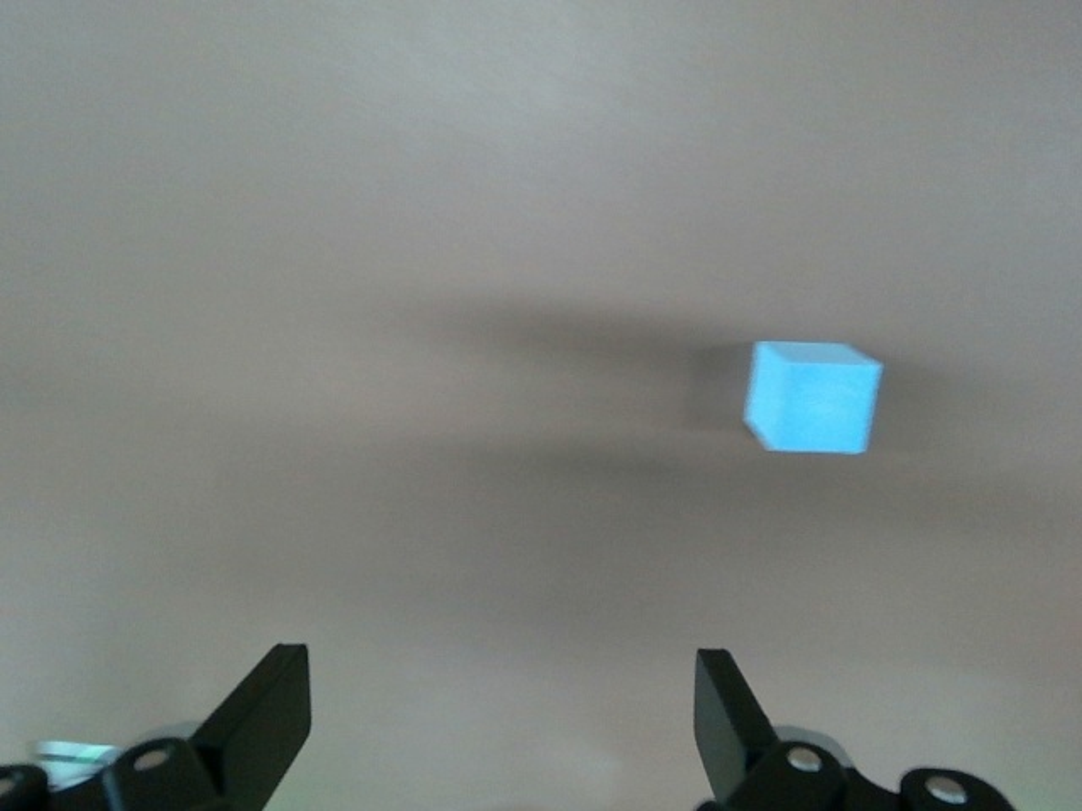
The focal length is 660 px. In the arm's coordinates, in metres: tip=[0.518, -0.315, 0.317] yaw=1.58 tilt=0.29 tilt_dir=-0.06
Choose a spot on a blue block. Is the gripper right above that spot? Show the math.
Blue block: at (808, 404)
Spot straight below the gripper: (539, 334)
Gap right in the image ≈ 0.160 m
Gap up in the image ≈ -0.022 m
Image right, in the arm's axes = (cos(yaw), sin(yaw)) = (cos(1.58), sin(1.58)) = (-0.009, 1.000)
Image up, in the arm's axes = (-sin(yaw), cos(yaw)) = (-1.000, -0.009)
Move = gap right × image right + gap up × image up = 0.160 × (-0.009, 1.000) + (-0.022) × (-1.000, -0.009) = (0.021, 0.160) m
New position = tip + move = (0.518, -0.315) + (0.021, 0.160) = (0.539, -0.155) m
Length of the move = √(0.021² + 0.160²) = 0.161 m
Lined up (within 0.02 m)? 0.161 ≥ 0.02, so no
